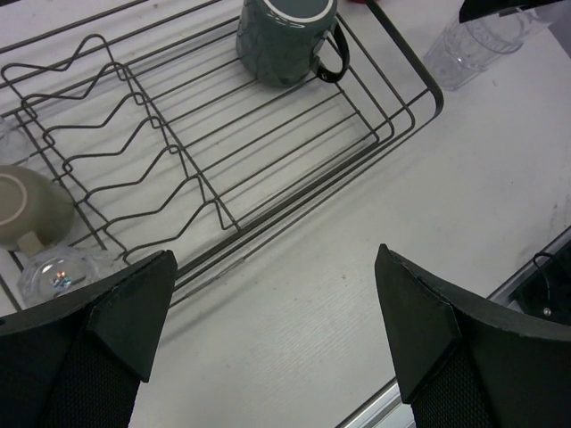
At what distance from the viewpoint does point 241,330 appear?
337mm

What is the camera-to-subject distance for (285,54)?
0.329 m

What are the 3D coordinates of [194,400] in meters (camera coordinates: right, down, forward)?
(-0.087, 0.167, 0.314)

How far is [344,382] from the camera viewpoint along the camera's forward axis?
1.137ft

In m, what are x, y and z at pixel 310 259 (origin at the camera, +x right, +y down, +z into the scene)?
(0.020, 0.046, 0.369)

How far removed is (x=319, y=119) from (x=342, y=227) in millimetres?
131

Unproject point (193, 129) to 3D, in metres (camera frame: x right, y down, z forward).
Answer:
(-0.105, -0.094, 0.373)

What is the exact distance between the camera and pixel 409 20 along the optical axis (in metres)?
0.479

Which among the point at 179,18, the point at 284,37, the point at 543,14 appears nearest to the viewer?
the point at 284,37

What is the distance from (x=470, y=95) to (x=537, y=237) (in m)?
0.208

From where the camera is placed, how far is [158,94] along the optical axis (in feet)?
1.224

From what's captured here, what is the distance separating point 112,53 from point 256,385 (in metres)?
0.376

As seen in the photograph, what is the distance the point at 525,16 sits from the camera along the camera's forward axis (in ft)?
1.134

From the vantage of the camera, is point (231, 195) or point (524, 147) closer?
point (231, 195)

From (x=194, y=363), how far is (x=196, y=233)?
12.3cm

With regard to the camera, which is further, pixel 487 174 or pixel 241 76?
pixel 487 174

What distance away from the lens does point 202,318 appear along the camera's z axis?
1.088 feet

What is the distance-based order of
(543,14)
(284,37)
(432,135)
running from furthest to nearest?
(432,135) > (543,14) > (284,37)

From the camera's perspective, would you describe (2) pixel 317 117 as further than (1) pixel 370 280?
Yes

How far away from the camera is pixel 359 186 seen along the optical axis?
0.401 metres

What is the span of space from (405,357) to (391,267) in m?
0.031

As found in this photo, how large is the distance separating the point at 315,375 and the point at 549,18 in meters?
0.427

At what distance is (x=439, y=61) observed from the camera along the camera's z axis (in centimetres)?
44.3
